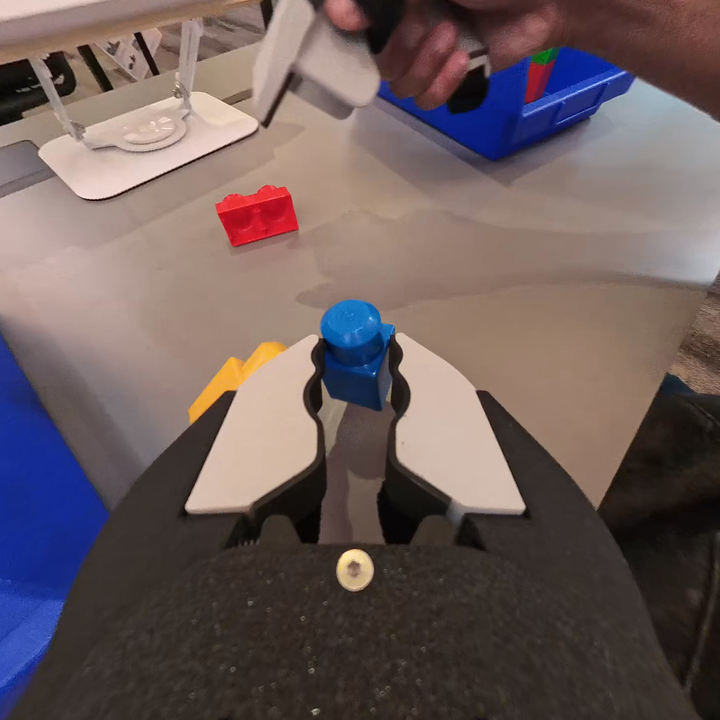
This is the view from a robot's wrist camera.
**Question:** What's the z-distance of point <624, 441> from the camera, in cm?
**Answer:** Depth: 18.4 centimeters.

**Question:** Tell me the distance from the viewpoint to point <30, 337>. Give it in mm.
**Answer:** Maybe 230 millimeters.

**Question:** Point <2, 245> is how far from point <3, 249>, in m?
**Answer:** About 0.007 meters apart.

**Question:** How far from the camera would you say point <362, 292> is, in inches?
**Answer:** Looks like 9.8 inches.

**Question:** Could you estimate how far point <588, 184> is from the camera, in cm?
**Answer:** Point <588, 184> sits about 31.5 centimeters away.

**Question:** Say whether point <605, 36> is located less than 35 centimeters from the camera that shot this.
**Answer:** Yes.

